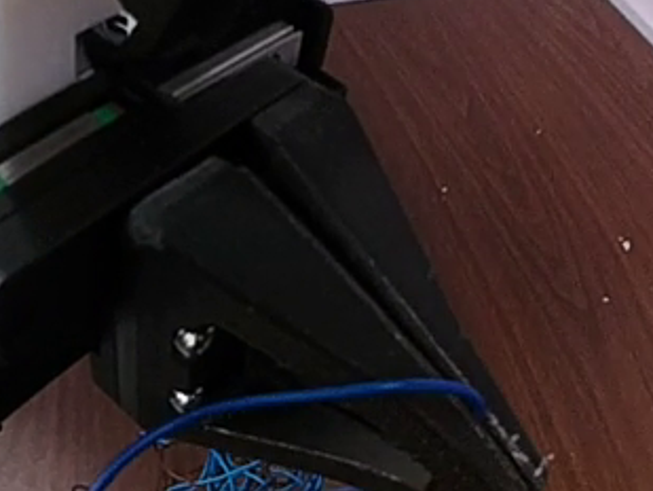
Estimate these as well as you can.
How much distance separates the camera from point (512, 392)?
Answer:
Around 422 millimetres
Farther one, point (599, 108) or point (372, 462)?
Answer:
Point (599, 108)
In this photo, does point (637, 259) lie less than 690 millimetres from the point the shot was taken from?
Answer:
Yes
